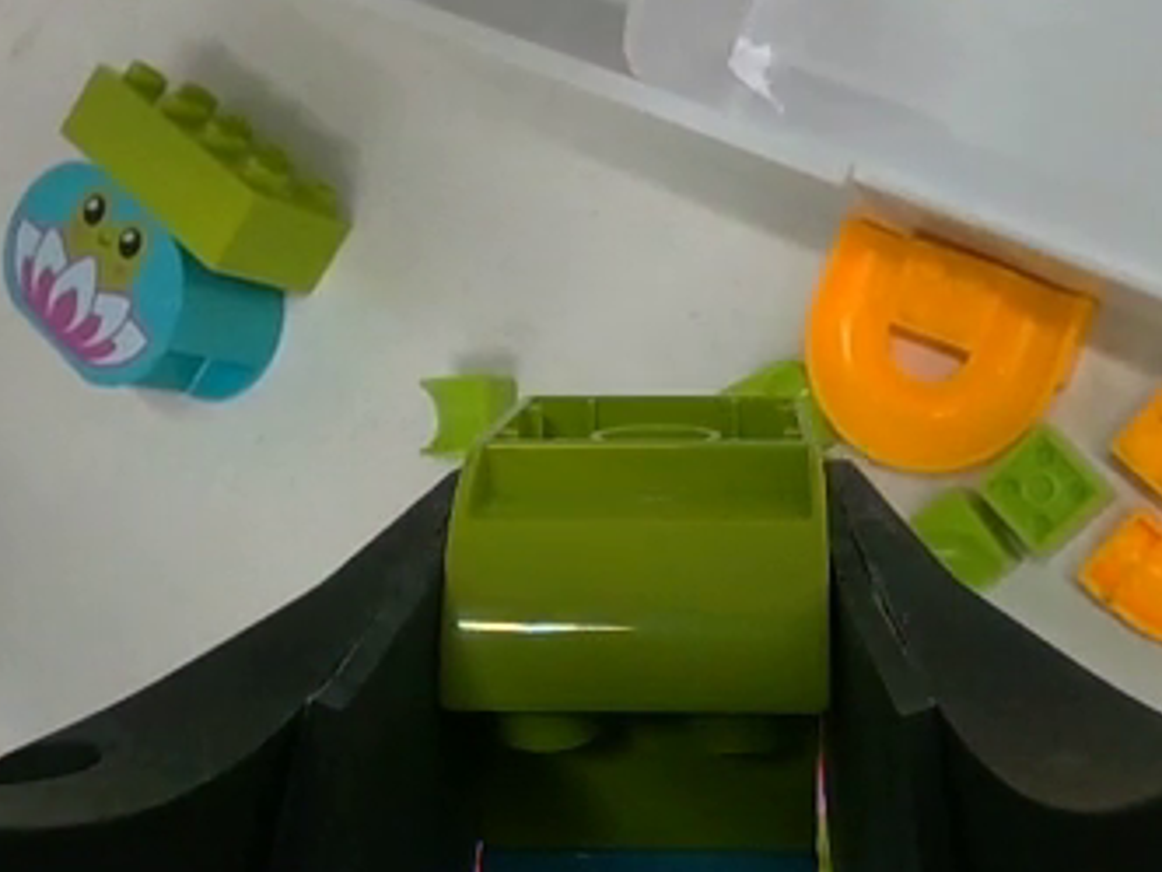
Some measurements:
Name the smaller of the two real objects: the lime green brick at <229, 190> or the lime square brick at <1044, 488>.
lime square brick
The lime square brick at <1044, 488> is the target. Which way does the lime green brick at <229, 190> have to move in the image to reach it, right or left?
right
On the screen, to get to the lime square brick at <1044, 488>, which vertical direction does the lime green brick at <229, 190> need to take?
down
